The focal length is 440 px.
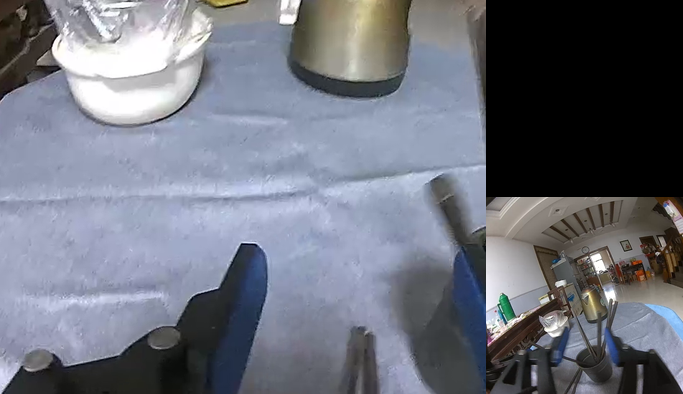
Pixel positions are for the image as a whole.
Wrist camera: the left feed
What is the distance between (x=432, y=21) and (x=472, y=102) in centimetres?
232.5

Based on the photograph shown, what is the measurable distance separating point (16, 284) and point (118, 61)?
221mm

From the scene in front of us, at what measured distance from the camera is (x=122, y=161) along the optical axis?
42.7cm

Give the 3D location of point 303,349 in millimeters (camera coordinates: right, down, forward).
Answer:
(36, 102, 282)

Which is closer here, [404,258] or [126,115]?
[404,258]

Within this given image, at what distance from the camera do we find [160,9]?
394mm

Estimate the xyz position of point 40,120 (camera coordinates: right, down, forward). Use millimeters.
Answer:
(-243, -80, 477)

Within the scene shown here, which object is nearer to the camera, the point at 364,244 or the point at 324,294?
the point at 324,294

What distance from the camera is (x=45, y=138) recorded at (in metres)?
0.452

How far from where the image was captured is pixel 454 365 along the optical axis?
8.64 inches

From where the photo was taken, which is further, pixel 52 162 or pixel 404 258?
pixel 52 162

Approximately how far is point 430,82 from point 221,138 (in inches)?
12.13

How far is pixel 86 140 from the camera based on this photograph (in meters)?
0.450

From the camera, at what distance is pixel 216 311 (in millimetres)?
92

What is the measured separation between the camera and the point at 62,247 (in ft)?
1.135

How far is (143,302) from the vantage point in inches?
12.22

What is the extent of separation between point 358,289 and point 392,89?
0.311 m
